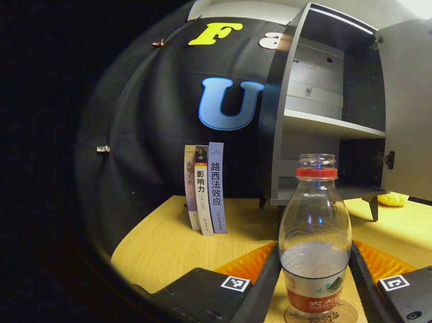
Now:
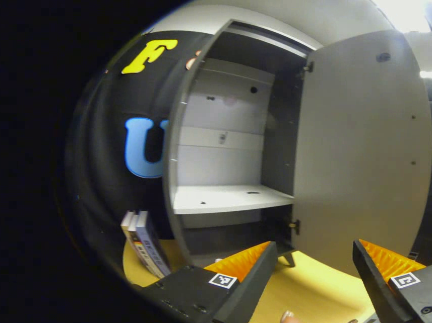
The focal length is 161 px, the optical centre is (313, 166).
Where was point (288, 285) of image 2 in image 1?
[374, 237]
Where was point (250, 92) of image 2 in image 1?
[327, 61]
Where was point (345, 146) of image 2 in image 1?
[427, 82]
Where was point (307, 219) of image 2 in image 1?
[402, 147]
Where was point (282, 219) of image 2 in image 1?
[371, 161]
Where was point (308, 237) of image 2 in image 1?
[404, 168]
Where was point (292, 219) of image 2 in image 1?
[384, 154]
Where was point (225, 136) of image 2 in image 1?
[310, 90]
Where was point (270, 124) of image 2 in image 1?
[348, 84]
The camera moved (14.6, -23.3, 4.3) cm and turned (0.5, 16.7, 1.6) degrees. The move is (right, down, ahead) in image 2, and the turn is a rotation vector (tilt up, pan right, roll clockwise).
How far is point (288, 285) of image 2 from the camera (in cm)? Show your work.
In image 1: (374, 237)
Lens distortion: too large to triangulate
Depth by eye ≈ 40.5 cm
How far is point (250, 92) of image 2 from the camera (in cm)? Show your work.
In image 1: (327, 61)
Lens distortion: too large to triangulate
Depth by eye ≈ 62.8 cm
